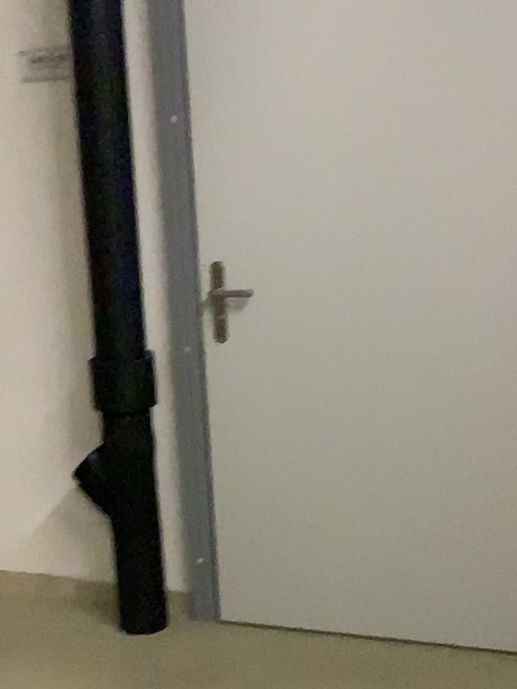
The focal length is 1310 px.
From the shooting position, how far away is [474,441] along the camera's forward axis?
350cm

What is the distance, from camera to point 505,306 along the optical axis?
11.2ft

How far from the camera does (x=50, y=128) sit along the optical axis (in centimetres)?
393

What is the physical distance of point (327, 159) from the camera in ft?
11.5

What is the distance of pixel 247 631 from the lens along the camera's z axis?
381cm

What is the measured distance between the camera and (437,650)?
11.8 ft

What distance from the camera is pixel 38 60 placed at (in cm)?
390

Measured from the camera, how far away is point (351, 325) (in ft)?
11.7
